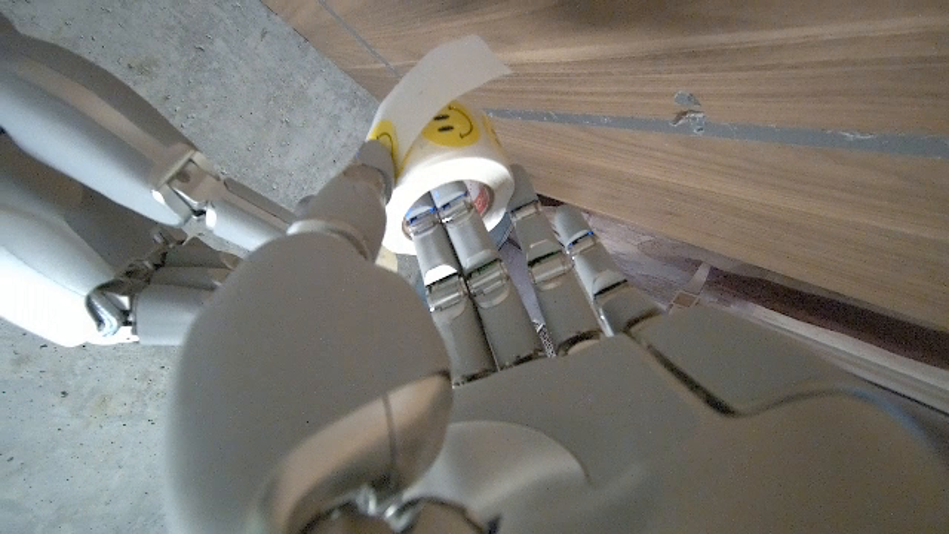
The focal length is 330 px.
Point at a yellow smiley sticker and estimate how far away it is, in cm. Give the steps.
Position in the image: (450, 131)
Opposite edges: (437, 115), (470, 145)
Apparent size = √((470 - 437)² + (145 - 115)²) = 45 px
Real size ≈ 2.0 cm
Distance from the camera = focal length × real size / apparent size = 330 × 2.0 / 45 = 14.7 cm
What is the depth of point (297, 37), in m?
0.600
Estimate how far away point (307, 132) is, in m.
0.659
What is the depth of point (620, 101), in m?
0.277
